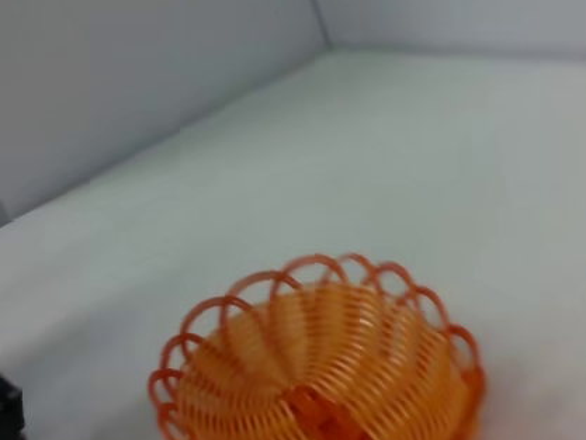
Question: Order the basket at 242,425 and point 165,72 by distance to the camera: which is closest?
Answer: basket at 242,425

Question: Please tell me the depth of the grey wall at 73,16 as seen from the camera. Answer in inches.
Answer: 32.0

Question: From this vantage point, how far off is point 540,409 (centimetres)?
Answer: 33.1

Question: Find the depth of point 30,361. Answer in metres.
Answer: 0.537

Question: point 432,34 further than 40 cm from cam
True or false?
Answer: true

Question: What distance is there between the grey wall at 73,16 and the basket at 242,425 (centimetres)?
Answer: 55.1

